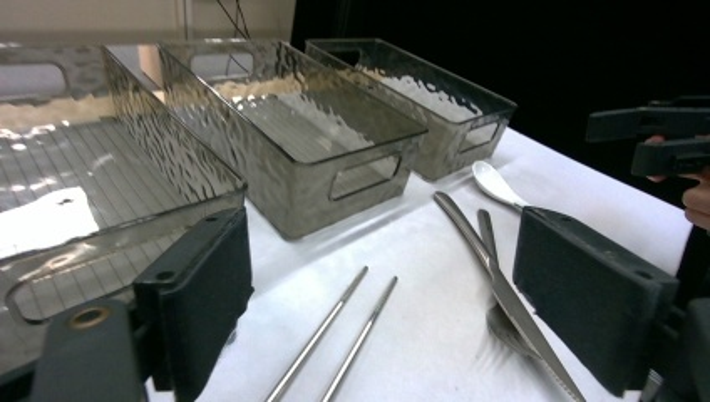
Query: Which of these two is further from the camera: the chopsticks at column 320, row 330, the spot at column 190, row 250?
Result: It's the chopsticks at column 320, row 330.
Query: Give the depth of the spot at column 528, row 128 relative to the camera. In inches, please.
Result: Estimated at 32.6 in.
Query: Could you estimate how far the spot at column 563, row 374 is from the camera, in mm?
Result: It's about 238 mm away.
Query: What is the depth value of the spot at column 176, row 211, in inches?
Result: Roughly 7.5 in from the viewpoint.
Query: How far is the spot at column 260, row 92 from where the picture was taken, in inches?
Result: It's 19.6 in away.
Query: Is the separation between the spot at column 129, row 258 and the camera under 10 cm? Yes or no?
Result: No
